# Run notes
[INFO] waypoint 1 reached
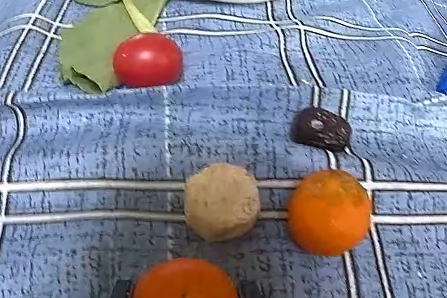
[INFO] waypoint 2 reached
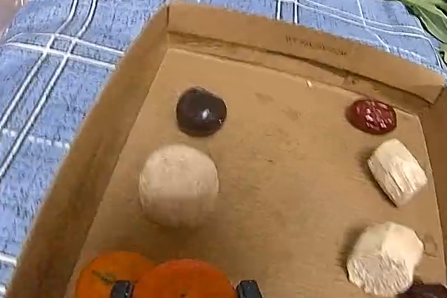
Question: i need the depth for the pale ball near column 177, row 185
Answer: Around 6.1 inches.

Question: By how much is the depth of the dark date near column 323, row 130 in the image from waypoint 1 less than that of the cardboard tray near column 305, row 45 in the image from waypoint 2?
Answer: 2.7 inches.

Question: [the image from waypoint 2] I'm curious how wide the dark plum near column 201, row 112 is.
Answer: Around 1.1 inches.

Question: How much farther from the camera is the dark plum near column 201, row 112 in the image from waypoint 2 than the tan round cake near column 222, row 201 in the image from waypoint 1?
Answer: 2.4 inches.

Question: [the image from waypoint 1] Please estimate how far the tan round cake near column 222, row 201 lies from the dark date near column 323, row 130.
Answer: Around 2.4 inches.

